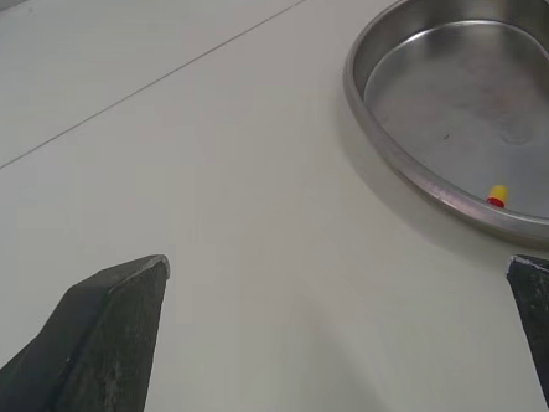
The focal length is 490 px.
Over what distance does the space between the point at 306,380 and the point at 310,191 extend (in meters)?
0.091

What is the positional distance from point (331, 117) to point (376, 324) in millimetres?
121

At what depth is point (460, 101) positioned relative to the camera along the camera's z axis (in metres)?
0.245

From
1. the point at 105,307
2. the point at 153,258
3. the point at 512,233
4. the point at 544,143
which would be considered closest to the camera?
the point at 105,307

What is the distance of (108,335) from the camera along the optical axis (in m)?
0.071

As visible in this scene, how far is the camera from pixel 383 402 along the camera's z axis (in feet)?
0.533

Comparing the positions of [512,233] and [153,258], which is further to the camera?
[512,233]

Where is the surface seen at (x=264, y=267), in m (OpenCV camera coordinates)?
(-0.004, 0.027, 0.213)

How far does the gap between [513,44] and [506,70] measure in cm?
1.5

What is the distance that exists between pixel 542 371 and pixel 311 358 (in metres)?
0.105

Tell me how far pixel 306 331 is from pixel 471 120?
0.133 metres

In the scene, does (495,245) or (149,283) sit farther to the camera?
(495,245)

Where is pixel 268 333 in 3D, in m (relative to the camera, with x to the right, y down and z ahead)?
(-0.002, 0.050, 0.191)

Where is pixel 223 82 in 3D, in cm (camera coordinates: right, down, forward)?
(-3.1, -7.7, 30.8)

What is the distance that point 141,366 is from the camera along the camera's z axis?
8.4cm

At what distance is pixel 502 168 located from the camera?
21.5 cm

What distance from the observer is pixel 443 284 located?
0.184 meters

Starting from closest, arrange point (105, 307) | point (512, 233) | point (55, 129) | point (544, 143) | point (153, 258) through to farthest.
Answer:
point (105, 307) < point (153, 258) < point (512, 233) < point (544, 143) < point (55, 129)

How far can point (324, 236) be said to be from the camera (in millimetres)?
214

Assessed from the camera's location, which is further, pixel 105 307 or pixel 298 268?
pixel 298 268

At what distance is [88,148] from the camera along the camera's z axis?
1.010 ft

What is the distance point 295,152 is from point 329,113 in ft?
0.097

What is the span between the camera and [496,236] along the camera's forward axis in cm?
18.8
